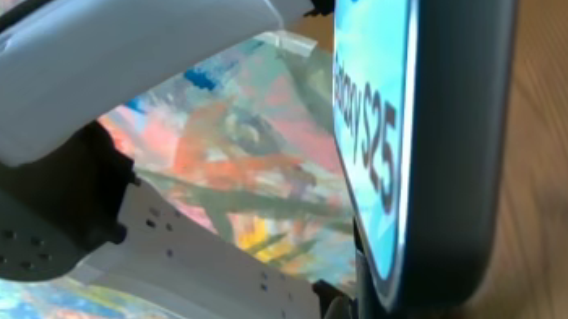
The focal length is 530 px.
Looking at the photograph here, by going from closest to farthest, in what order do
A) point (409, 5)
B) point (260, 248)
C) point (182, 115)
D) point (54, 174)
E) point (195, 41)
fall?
point (409, 5)
point (195, 41)
point (54, 174)
point (182, 115)
point (260, 248)

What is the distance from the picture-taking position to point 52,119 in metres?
0.282

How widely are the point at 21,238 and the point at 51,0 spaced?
13.1 centimetres

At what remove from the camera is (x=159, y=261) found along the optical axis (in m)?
0.362

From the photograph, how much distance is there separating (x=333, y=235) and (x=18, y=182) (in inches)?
42.04

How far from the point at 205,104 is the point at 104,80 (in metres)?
0.773

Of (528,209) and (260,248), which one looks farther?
(260,248)

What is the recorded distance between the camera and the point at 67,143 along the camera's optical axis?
1.091 ft

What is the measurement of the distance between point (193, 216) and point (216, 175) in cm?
15.7

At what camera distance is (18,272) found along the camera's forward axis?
0.323m

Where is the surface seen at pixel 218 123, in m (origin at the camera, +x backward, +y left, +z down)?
(-1.074, 0.125, -0.072)

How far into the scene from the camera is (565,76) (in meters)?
0.434

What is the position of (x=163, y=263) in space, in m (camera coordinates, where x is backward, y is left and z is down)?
(-0.364, 0.077, 0.068)

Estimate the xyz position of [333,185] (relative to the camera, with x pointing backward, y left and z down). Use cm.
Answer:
(-119.0, -11.5, 5.8)

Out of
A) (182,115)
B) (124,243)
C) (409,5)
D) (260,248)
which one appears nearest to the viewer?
(409,5)

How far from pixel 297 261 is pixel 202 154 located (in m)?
0.436

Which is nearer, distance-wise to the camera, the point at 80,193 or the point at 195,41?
the point at 195,41

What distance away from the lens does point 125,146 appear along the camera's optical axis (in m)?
1.132

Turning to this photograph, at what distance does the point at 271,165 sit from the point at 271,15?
0.918 meters

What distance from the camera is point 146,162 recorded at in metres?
1.167

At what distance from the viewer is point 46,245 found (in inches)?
12.37

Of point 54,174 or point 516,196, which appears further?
point 516,196

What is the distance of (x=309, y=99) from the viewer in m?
1.014
